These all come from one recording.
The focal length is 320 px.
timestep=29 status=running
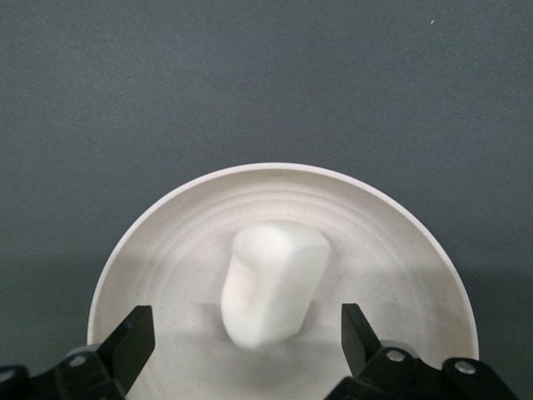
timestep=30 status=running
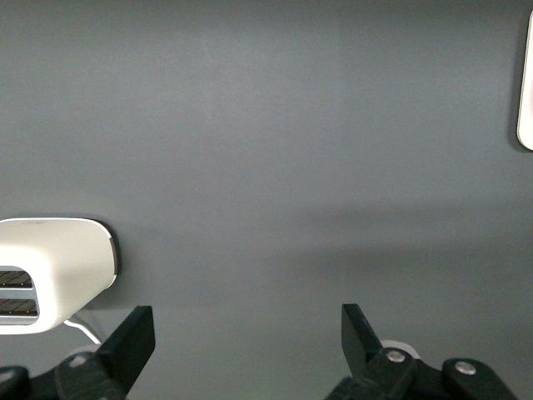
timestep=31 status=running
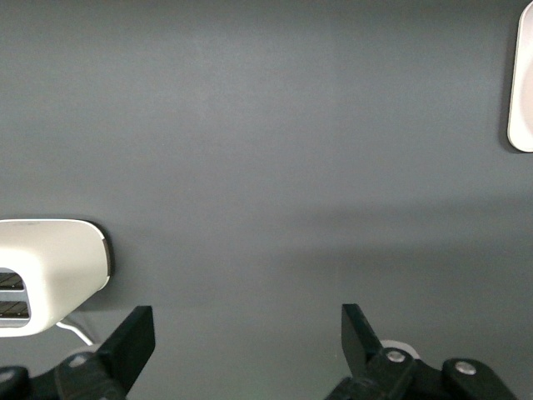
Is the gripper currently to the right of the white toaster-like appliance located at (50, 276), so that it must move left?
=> yes
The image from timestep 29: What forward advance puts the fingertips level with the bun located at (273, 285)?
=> 1.0 cm
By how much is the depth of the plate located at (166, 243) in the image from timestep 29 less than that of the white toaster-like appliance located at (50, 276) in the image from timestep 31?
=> 25.5 cm
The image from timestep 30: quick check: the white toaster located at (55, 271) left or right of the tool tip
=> left
